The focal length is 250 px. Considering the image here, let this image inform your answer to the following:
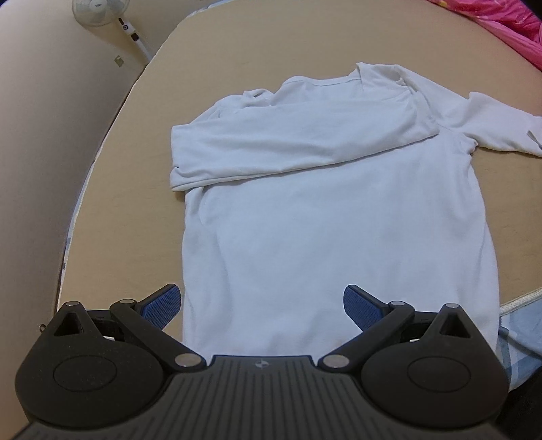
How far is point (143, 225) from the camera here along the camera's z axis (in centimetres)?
39.2

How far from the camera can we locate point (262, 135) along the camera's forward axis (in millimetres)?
362

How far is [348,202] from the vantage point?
29.7 centimetres

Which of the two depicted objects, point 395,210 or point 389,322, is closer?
point 389,322

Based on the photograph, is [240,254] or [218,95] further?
[218,95]

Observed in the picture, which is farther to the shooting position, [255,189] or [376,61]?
[376,61]

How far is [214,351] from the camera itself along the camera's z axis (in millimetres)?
267

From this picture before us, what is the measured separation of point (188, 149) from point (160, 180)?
0.279ft

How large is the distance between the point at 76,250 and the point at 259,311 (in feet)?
1.409

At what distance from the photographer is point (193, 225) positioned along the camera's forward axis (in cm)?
33.0

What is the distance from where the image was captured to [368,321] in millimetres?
107

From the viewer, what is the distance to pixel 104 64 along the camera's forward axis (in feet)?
4.276

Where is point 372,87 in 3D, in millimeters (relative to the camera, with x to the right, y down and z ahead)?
(188, -240, 359)

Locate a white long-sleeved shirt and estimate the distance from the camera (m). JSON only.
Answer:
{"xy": [321, 216], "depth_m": 0.300}

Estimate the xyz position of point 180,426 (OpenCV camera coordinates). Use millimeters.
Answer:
(-17, 41, 37)

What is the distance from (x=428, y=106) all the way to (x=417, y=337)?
1.209 ft

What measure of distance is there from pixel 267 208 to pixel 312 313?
0.144 m

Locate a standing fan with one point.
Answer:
[101,14]

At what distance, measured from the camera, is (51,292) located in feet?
3.293
